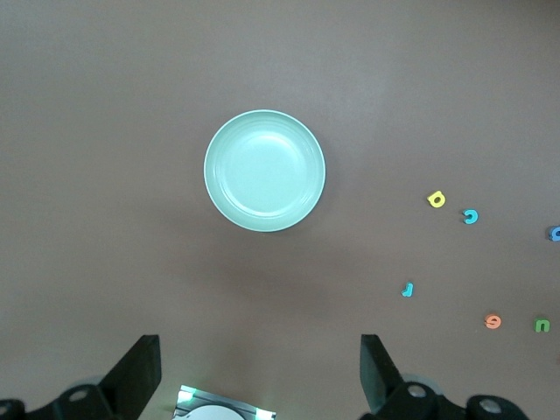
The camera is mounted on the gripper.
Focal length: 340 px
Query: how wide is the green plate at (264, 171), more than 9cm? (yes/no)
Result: yes
